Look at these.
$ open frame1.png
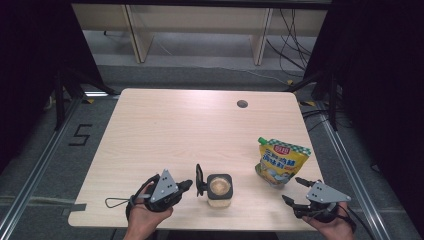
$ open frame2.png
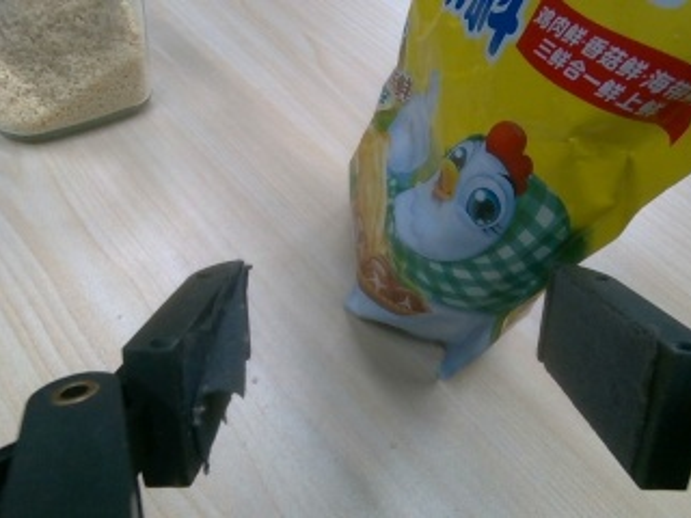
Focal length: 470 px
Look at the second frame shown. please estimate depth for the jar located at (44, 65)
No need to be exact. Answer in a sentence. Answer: Looking through the camera, the jar located at (44, 65) is about 0.19 meters away.
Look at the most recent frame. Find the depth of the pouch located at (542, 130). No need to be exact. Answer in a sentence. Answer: In camera coordinates, the pouch located at (542, 130) has a depth of 0.10 meters.
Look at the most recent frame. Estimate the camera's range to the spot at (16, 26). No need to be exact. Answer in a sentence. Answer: Seen from the camera, the spot at (16, 26) lies at a depth of 0.17 meters.
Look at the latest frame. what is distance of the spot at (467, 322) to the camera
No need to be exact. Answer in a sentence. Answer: Measured from the camera, the spot at (467, 322) is 0.15 meters away.
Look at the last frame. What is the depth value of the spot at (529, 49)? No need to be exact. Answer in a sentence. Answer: The z-distance from the camera to the spot at (529, 49) is 0.10 meters.
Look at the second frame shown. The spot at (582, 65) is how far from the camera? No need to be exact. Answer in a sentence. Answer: From the lens, the spot at (582, 65) is about 0.09 meters away.
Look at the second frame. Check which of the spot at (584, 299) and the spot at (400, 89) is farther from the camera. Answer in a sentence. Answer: Of the spot at (584, 299) and the spot at (400, 89), the one with the larger depth is the spot at (400, 89).
